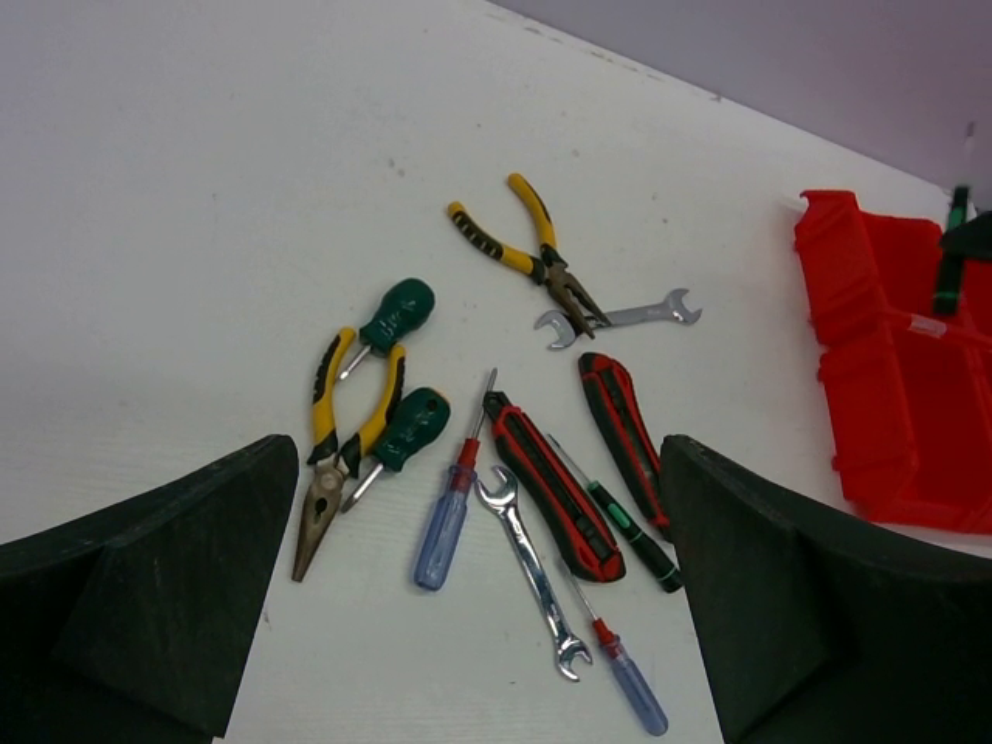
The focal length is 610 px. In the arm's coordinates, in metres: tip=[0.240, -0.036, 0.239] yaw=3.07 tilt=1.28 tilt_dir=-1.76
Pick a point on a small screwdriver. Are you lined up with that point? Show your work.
Small screwdriver: at (445, 523)
Spot straight below the gripper: (341, 548)
Offset right in the picture ≈ 0.063 m
Offset up in the picture ≈ 0.017 m
Picture right, in the arm's axes = (cos(yaw), sin(yaw)) = (cos(3.07), sin(3.07)) = (-0.997, 0.072)
Picture up, in the arm's axes = (-sin(yaw), cos(yaw)) = (-0.072, -0.997)
Move = offset right × picture right + offset up × picture up = 0.063 × (-0.997, 0.072) + 0.017 × (-0.072, -0.997) = (-0.064, -0.012) m
New position = tip + move = (0.240, -0.036) + (-0.064, -0.012) = (0.176, -0.048) m
Distance to move = √((-0.064)² + (-0.012)²) = 0.065 m
Lined up (within 0.02 m)? 0.065 ≥ 0.02, so no
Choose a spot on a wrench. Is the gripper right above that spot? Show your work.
Wrench: at (501, 502)
Spot straight below the gripper: (341, 548)
Offset right in the picture ≈ 0.105 m
Offset up in the picture ≈ 0.034 m
Picture right, in the arm's axes = (cos(yaw), sin(yaw)) = (cos(3.07), sin(3.07)) = (-0.997, 0.072)
Picture up, in the arm's axes = (-sin(yaw), cos(yaw)) = (-0.072, -0.997)
Move = offset right × picture right + offset up × picture up = 0.105 × (-0.997, 0.072) + 0.034 × (-0.072, -0.997) = (-0.107, -0.026) m
New position = tip + move = (0.240, -0.036) + (-0.107, -0.026) = (0.133, -0.062) m
Distance to move = √((-0.107)² + (-0.026)²) = 0.110 m
Lined up (within 0.02 m)? 0.110 ≥ 0.02, so no
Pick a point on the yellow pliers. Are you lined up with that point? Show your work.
Yellow pliers: at (549, 270)
Spot straight below the gripper: (341, 548)
Offset right in the picture ≈ 0.143 m
Offset up in the picture ≈ 0.222 m
Picture right, in the arm's axes = (cos(yaw), sin(yaw)) = (cos(3.07), sin(3.07)) = (-0.997, 0.072)
Picture up, in the arm's axes = (-sin(yaw), cos(yaw)) = (-0.072, -0.997)
Move = offset right × picture right + offset up × picture up = 0.143 × (-0.997, 0.072) + 0.222 × (-0.072, -0.997) = (-0.159, -0.211) m
New position = tip + move = (0.240, -0.036) + (-0.159, -0.211) = (0.081, -0.247) m
Distance to move = √((-0.159)² + (-0.211)²) = 0.264 m
Lined up (within 0.02 m)? 0.264 ≥ 0.02, so no
